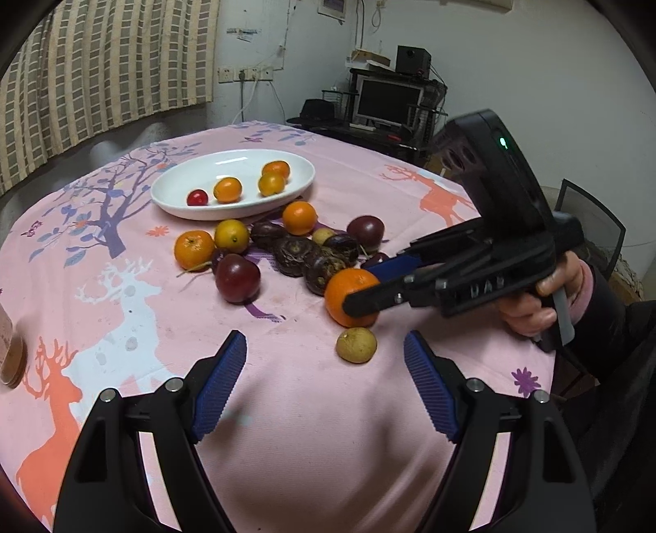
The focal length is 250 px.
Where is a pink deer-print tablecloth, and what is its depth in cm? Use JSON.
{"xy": [312, 409], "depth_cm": 14.3}
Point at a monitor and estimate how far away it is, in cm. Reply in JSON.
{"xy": [390, 98], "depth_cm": 126.9}
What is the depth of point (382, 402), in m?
0.148
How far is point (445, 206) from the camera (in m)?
0.376
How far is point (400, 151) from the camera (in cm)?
106.4
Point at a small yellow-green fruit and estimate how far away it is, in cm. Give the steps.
Location: (356, 345)
Endpoints: (337, 340), (376, 350)
Span in the image = √((376 − 337)² + (350 − 340)²) = 40 px
Actual span ≈ 2.8 cm
Distance = focal length × actual span ÷ span in the image = 250 × 2.8 ÷ 40 = 17.5 cm
